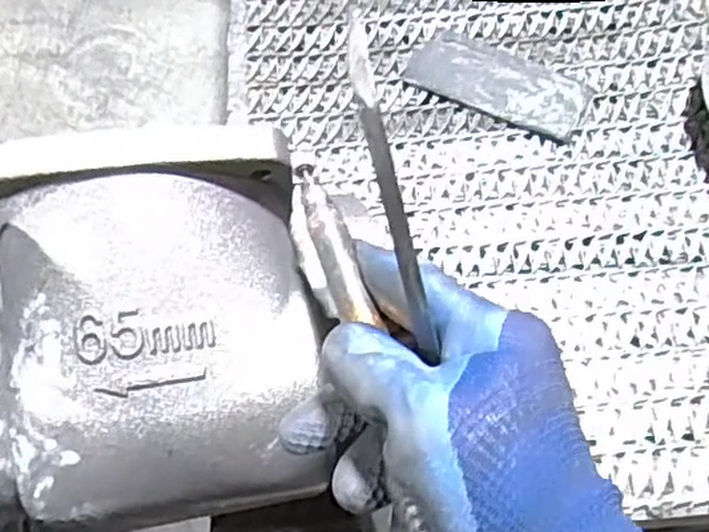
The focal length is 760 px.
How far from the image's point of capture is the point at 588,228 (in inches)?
20.93

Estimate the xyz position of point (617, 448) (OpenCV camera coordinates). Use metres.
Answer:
(0.164, 0.114, 0.468)

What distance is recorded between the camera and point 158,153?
0.327 m

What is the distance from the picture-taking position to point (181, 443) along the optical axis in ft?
1.076

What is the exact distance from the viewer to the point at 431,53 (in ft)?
1.946

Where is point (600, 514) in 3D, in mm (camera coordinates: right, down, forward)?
(72, 72, 220)

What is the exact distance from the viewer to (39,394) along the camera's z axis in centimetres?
31.7

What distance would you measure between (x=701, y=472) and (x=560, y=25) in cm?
35.7

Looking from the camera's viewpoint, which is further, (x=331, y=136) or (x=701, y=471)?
(x=331, y=136)

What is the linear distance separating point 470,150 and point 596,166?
9.3 cm

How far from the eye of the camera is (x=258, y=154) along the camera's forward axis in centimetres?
33.8

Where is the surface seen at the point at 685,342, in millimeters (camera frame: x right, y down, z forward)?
(218, 50, 494)

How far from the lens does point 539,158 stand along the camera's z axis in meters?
0.558

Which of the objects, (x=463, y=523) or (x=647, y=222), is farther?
(x=647, y=222)

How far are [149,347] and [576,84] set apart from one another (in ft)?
1.297

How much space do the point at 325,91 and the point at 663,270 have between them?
285 millimetres

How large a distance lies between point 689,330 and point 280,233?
29.5cm

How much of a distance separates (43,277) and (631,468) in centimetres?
35.1

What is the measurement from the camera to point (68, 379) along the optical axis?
31.8cm

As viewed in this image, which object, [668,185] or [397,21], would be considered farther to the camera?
[397,21]

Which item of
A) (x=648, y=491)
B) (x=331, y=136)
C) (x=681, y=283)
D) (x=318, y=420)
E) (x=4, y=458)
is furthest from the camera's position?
(x=331, y=136)

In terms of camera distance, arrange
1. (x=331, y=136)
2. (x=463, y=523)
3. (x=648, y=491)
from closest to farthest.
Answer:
(x=463, y=523) → (x=648, y=491) → (x=331, y=136)

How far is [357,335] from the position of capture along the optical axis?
10.90 inches
